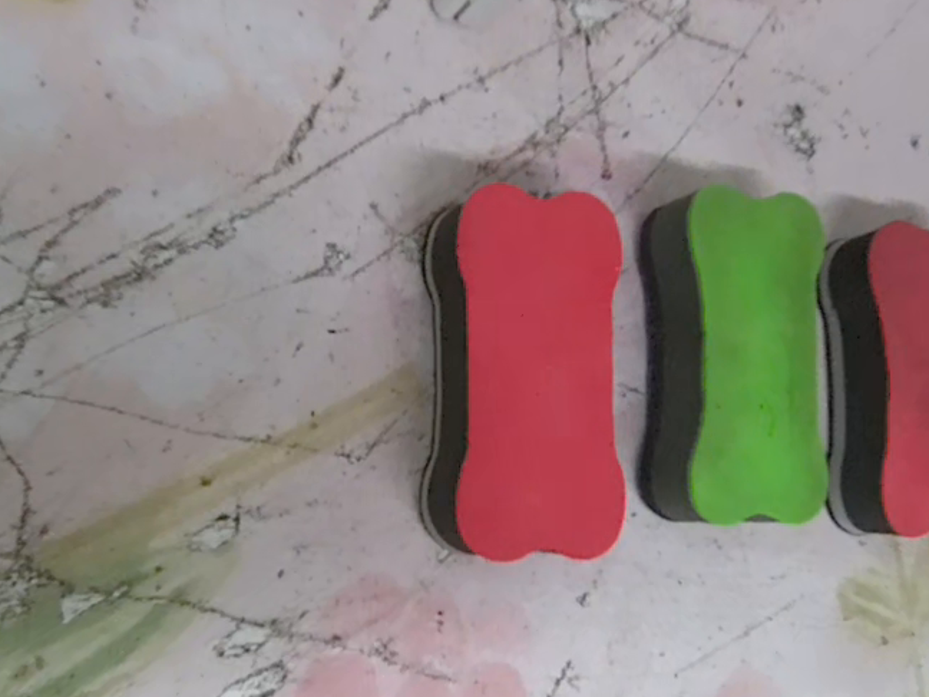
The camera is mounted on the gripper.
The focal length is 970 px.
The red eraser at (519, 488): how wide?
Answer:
36mm
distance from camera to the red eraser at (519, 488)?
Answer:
194mm
